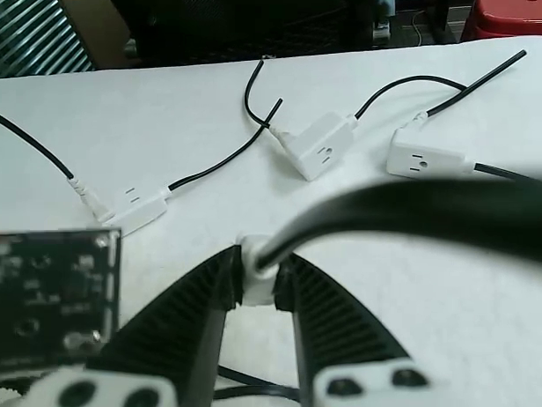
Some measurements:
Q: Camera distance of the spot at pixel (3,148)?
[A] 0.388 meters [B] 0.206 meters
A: A
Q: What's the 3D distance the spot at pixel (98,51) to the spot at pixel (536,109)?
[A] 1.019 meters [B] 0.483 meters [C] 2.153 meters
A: A
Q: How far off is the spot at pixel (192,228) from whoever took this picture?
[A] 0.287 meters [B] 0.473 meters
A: A
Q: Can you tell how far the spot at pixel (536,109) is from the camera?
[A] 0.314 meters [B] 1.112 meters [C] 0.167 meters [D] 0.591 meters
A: A
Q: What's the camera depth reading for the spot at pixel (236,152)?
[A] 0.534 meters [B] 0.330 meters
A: B
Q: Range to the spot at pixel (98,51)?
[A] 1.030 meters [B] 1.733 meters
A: A
